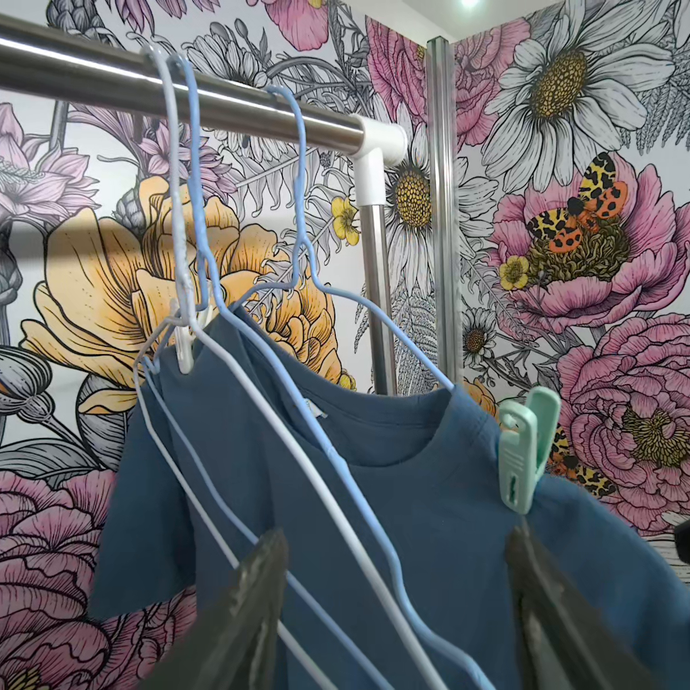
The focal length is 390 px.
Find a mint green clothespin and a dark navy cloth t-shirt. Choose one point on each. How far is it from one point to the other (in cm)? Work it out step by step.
Mint green clothespin: at (529, 420), depth ≈ 13.0 cm
Dark navy cloth t-shirt: at (418, 447), depth ≈ 20.7 cm
Difference across the image ≈ 4.5 cm
Depth difference = 20.7 - 13.0 = 7.7 cm
Distance = sqrt(difference across the image^2 + depth difference^2) = sqrt(4.5^2 + 7.7^2) = 8.9 cm
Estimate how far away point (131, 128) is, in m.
0.358
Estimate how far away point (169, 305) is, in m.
0.391
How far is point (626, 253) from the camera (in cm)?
60.3
